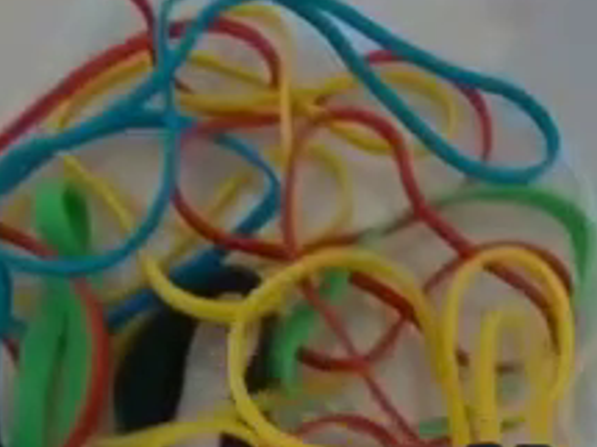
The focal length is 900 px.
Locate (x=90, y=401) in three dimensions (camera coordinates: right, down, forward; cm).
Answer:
(-3.5, 3.0, 15.5)

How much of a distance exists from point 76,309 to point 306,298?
0.136ft

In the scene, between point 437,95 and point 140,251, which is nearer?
point 140,251

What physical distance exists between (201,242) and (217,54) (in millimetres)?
44

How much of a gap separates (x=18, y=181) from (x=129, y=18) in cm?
4.9

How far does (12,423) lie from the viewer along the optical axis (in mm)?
166

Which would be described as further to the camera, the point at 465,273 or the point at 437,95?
the point at 437,95

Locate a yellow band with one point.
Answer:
(490, 365)

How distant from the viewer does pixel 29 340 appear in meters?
0.168

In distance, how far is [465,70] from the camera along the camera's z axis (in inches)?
7.87

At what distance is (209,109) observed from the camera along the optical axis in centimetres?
18.9

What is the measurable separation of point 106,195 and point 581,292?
0.095 m

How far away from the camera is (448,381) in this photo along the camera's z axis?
0.164 meters

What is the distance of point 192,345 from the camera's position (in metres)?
0.177

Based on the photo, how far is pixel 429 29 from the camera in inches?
8.26

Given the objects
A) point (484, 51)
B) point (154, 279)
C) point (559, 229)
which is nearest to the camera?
point (154, 279)

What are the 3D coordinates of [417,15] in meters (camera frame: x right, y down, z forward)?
(0.028, -0.047, 0.212)

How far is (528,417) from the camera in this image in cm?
16.3
